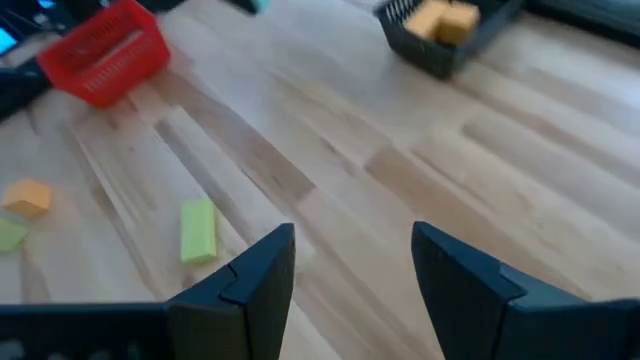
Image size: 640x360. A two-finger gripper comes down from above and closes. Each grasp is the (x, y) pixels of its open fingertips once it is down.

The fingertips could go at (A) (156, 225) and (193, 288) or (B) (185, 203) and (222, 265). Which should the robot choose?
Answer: B

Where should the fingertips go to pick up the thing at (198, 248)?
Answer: [[178, 239], [226, 225]]

